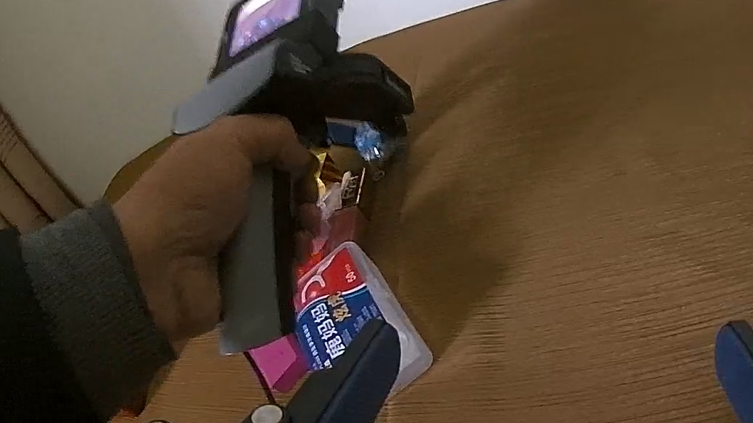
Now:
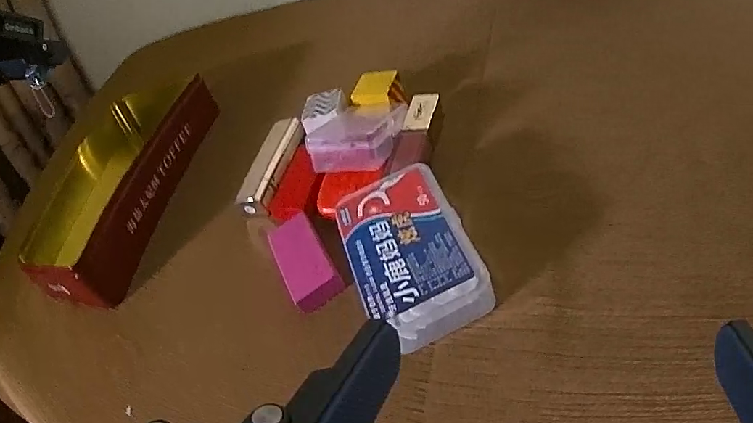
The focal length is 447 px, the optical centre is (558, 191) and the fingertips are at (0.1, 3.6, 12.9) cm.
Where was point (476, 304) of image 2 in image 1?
[416, 363]
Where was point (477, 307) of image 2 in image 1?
[416, 365]
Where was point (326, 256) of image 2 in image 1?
[288, 341]
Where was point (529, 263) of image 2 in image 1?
[460, 313]
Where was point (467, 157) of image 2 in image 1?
[396, 221]
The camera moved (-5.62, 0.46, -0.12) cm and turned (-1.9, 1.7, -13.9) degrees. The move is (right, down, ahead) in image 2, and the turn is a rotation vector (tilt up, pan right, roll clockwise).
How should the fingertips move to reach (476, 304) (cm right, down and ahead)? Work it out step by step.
In image 1: (416, 363)
Lens distortion: too large to triangulate
Estimated depth ≈ 19.7 cm
Right of the camera ≈ -3.7 cm
Down from the camera ≈ 5.2 cm
Offset = (right, down, depth) − fingertips = (-3.7, 5.2, 19.7) − (0.1, 3.6, 12.9) = (-3.8, 1.6, 6.8) cm
Between the fingers? no
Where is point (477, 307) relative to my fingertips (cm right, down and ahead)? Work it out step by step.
In image 1: (416, 365)
Lens distortion: too large to triangulate
Estimated depth ≈ 19.9 cm
Right of the camera ≈ -3.7 cm
Down from the camera ≈ 5.4 cm
Offset = (right, down, depth) − fingertips = (-3.7, 5.4, 19.9) − (0.1, 3.6, 12.9) = (-3.8, 1.8, 7.0) cm
Between the fingers? no
